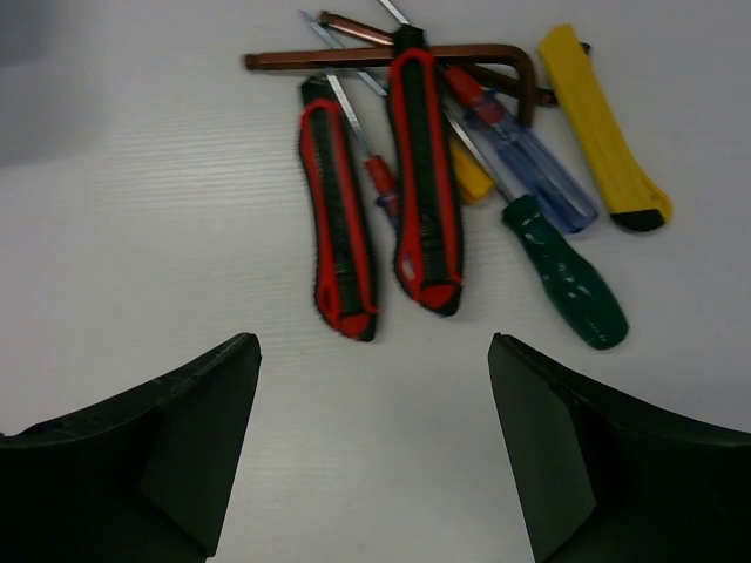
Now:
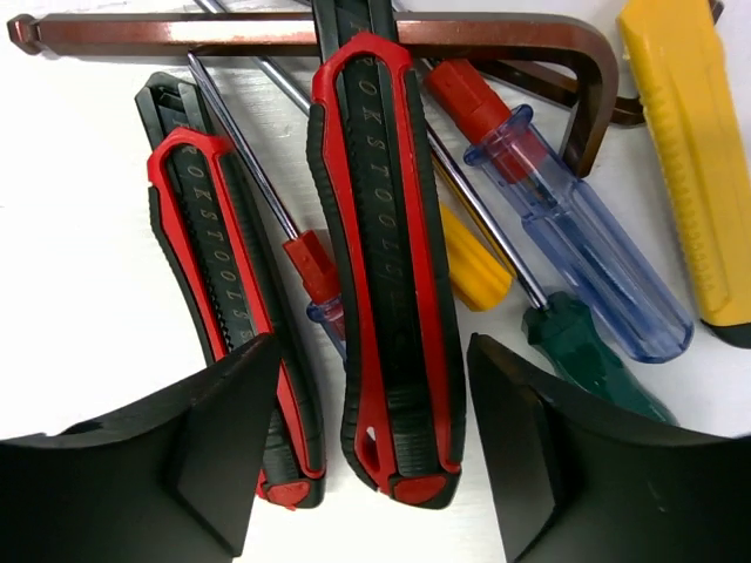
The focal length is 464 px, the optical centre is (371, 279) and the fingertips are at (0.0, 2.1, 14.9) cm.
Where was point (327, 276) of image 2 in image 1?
[388, 181]
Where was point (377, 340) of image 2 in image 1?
[415, 201]
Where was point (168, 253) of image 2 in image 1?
[302, 166]
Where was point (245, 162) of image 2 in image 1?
[348, 121]
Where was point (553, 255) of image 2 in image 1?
[515, 170]
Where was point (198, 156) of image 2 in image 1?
[325, 115]
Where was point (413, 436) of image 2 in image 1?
[434, 254]
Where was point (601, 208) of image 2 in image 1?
[539, 143]
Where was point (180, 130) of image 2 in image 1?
[319, 99]
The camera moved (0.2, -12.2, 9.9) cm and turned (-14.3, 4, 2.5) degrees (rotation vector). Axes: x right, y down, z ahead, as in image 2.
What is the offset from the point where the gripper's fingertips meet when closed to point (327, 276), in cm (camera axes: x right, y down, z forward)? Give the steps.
Same point in image 1: (388, 181)
Lens distortion: small
With the camera's turn undone = (388, 181) rotated by (14.3, -4, -2.5) degrees = (348, 50)
Parallax in y = 50 − 276 = -226 px
Pixels from centre = 50 − 279 = -229 px
Depth = (focal length × move down − pixels from centre × move ahead) ÷ parallax = (464 × (-12.2) − (-229) × 9.9) ÷ (-226) = (-5660.8 − (-2267.1)) ÷ (-226) = -3393.7 ÷ (-226) = 15.0 cm
Right of the camera = (x − centre x) × depth ÷ focal length = (327 − 371) × 15.0 ÷ 464 = -1.4 cm
Down from the camera = (y − centre y) × depth ÷ focal length = (276 − 279) × 15.0 ÷ 464 = -0.1 cm
Offset = (right, down, depth) − fingertips = (-1.4, -0.1, 15.0) − (0.0, 2.1, 14.9) = (-1.4, -2.2, 0.1) cm
Between the fingers? no
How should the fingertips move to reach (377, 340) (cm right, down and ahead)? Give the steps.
Same point in image 1: (415, 201)
Lens distortion: small
With the camera's turn undone = (415, 201) rotated by (14.3, -4, -2.5) degrees = (378, 73)
Parallax in y = 73 − 340 = -267 px
Pixels from centre = 73 − 279 = -206 px
Depth = (focal length × move down − pixels from centre × move ahead) ÷ parallax = (464 × (-12.2) − (-206) × 9.9) ÷ (-267) = (-5660.8 − (-2039.4)) ÷ (-267) = -3621.4 ÷ (-267) = 13.6 cm
Right of the camera = (x − centre x) × depth ÷ focal length = (377 − 371) × 13.6 ÷ 464 = 0.2 cm
Down from the camera = (y − centre y) × depth ÷ focal length = (340 − 279) × 13.6 ÷ 464 = 1.8 cm
Offset = (right, down, depth) − fingertips = (0.2, 1.8, 13.6) − (0.0, 2.1, 14.9) = (0.2, -0.3, -1.3) cm
Between the fingers? maybe
